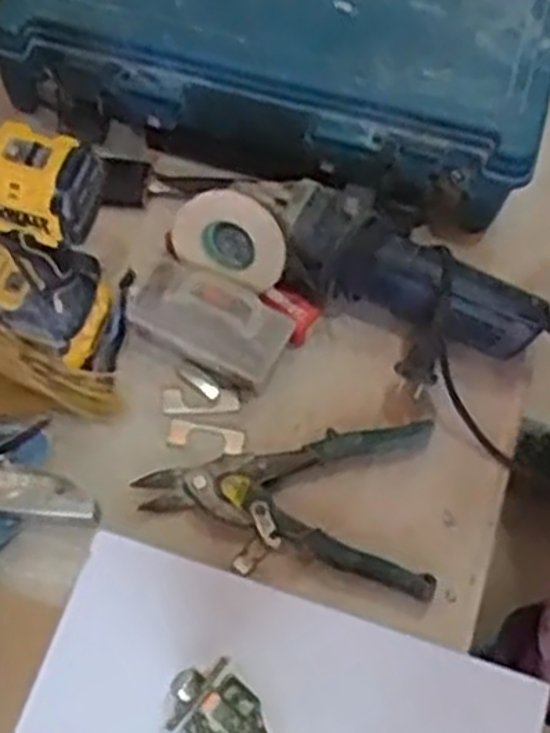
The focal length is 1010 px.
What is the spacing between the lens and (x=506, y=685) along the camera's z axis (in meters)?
0.721

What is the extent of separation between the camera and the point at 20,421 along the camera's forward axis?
0.808 meters

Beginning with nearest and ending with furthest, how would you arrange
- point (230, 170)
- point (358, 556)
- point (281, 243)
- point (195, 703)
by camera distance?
point (195, 703) → point (358, 556) → point (281, 243) → point (230, 170)

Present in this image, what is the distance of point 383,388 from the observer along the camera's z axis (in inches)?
33.11

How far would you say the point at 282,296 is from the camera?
2.771 feet

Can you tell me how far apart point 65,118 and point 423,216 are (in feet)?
1.128

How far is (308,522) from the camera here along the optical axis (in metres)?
0.786

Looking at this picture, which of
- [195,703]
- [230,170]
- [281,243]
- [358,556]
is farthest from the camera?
[230,170]

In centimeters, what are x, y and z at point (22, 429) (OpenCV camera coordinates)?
(-20.4, 5.2, 80.5)

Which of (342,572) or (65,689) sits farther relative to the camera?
(342,572)

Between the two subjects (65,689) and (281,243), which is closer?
(65,689)

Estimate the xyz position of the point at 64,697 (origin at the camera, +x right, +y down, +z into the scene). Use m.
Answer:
(-0.146, 0.230, 0.684)

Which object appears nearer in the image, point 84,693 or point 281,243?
point 84,693

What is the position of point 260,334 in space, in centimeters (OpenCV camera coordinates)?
(-1.2, -2.5, 81.1)

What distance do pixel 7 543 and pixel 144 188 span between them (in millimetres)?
349

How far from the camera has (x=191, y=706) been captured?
67.6 cm

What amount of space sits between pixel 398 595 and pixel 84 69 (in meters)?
0.508

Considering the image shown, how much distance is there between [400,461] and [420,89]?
0.962ft

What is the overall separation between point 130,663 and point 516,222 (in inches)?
20.22

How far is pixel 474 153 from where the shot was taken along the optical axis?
850mm

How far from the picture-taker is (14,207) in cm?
63.8

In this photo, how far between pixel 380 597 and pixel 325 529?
0.213 ft

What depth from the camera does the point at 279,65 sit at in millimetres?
826
